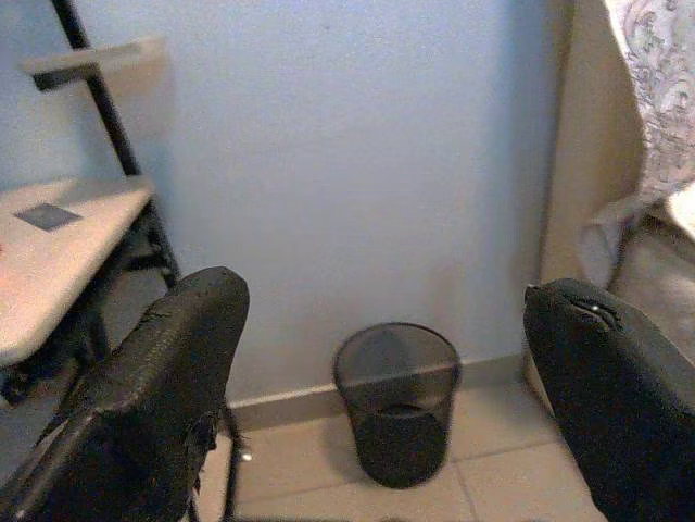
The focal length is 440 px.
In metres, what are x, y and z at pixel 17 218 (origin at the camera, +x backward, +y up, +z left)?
(-0.590, 0.057, 0.449)

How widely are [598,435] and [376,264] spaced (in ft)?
2.541

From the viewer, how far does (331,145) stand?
0.732 metres

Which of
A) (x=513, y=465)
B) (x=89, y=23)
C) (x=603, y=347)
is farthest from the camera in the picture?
(x=513, y=465)

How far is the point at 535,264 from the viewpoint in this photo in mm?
894

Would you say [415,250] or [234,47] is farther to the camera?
[415,250]

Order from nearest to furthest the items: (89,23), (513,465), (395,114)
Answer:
(89,23) < (395,114) < (513,465)

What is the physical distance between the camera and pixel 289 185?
0.754 meters

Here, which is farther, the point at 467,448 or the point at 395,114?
the point at 467,448

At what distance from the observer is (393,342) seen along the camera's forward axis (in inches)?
36.93

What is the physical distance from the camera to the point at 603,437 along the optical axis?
72 millimetres

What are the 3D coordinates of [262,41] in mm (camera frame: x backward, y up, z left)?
(-638, 318, 129)

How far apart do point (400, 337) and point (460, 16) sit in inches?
23.63

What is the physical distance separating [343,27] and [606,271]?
0.547 m

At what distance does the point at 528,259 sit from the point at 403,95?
0.419 metres

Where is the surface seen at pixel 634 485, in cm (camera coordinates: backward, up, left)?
(-6.5, -3.3, -4.2)

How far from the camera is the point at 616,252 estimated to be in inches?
26.22

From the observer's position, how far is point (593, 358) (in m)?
0.074

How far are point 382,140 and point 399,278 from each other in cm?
27.2

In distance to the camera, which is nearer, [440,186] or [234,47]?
[234,47]

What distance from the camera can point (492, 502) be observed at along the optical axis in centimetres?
82.7

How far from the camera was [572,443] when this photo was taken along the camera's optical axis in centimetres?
7.8
